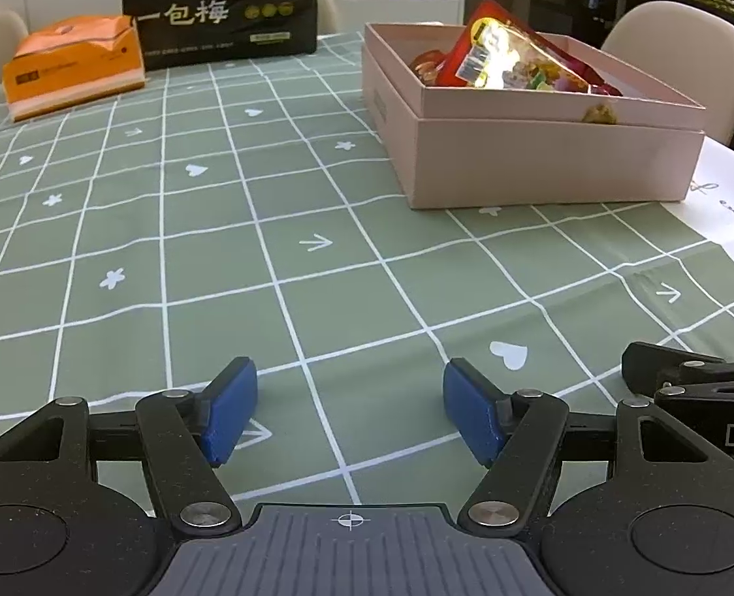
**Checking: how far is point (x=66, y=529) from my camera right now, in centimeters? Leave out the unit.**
5.3

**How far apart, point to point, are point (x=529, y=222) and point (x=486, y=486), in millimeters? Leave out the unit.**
206

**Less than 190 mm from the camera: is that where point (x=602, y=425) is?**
Yes

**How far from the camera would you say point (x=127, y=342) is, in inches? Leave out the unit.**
7.1

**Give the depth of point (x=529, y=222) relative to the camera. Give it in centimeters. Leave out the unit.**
25.3

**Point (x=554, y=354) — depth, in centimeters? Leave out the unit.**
18.1

